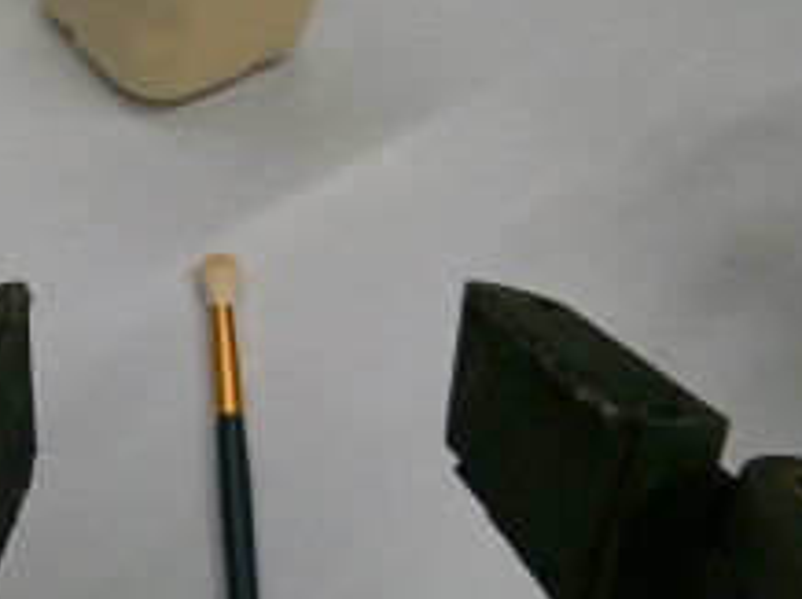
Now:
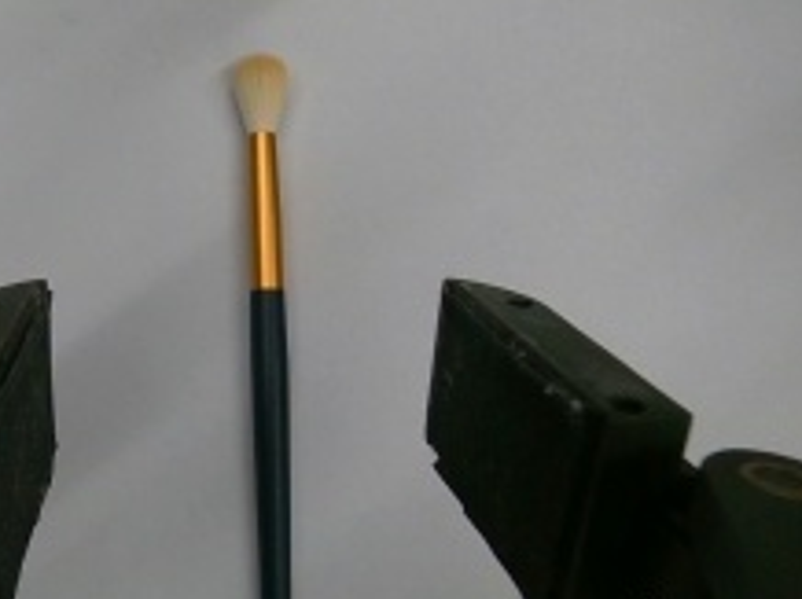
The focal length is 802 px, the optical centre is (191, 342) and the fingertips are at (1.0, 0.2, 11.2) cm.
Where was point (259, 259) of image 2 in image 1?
[223, 392]
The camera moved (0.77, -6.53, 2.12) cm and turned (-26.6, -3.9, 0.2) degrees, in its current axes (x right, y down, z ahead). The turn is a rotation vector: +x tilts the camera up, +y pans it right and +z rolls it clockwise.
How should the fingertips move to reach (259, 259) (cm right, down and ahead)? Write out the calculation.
Match in image 1: (223, 392)
Lens distortion: small
Corrected for the turn = (223, 392) rotated by (26.6, 3.9, -0.2) degrees = (284, 0)
Parallax in y = 0 − 259 = -259 px
Pixels from centre = 0 − 342 = -342 px
Depth = (focal length × move down − pixels from centre × move ahead) ÷ parallax = (802 × (-6.53) − (-342) × 2.12) ÷ (-259) = (-5237.06 − (-725.04)) ÷ (-259) = -4512.02 ÷ (-259) = 17.4 cm
Right of the camera = (x − centre x) × depth ÷ focal length = (259 − 191) × 17.4 ÷ 802 = 1.5 cm
Down from the camera = (y − centre y) × depth ÷ focal length = (259 − 342) × 17.4 ÷ 802 = -1.8 cm
From the fingertips = (right, down, depth) − fingertips = (1.5, -1.8, 17.4) − (1.0, 0.2, 11.2) = (0.5, -2.0, 6.2) cm
Between the fingers? no
